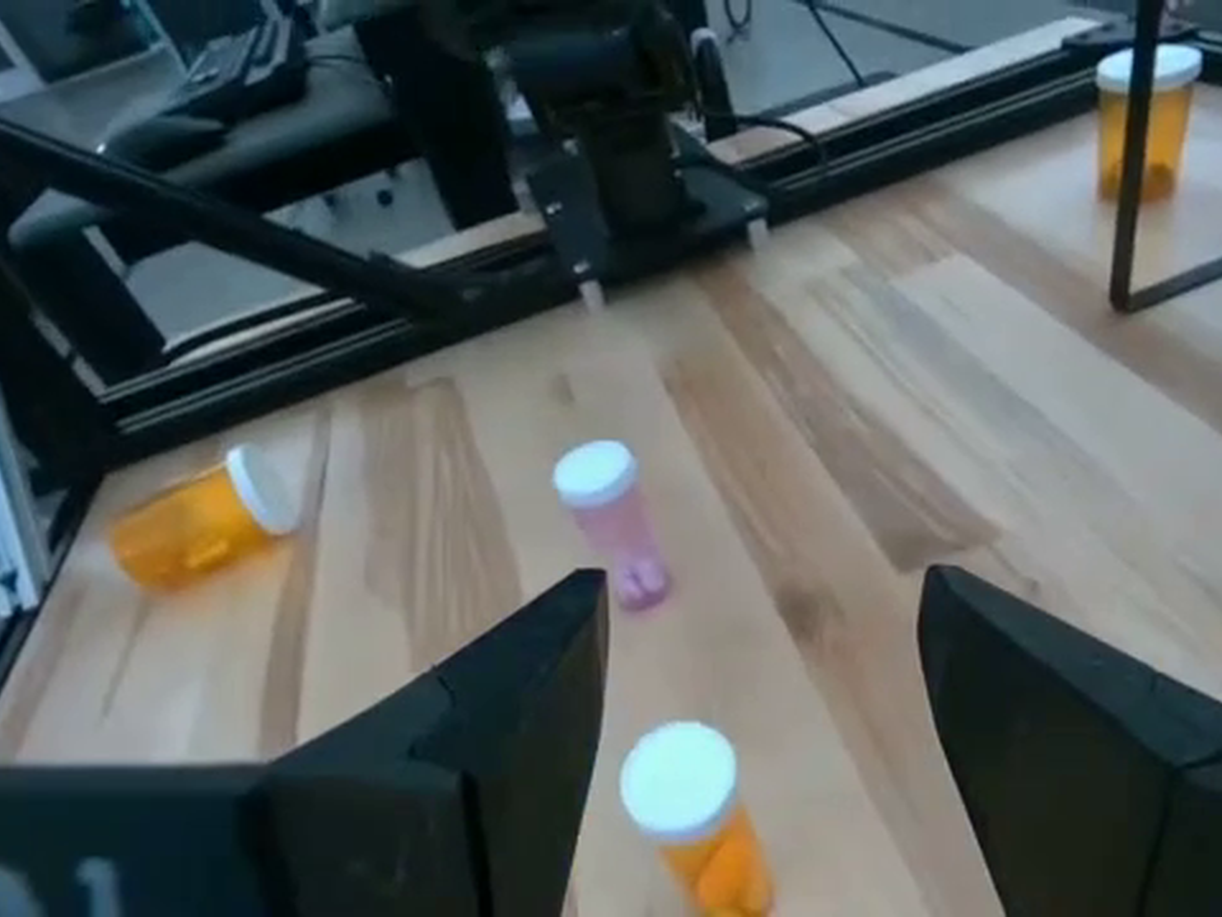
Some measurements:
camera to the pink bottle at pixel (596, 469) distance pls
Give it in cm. 27.0
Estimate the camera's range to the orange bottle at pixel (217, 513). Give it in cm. 37.0
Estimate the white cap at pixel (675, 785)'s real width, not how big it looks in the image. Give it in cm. 2.6
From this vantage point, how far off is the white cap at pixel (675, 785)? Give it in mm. 180
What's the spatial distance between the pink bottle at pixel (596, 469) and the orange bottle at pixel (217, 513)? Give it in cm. 21.0
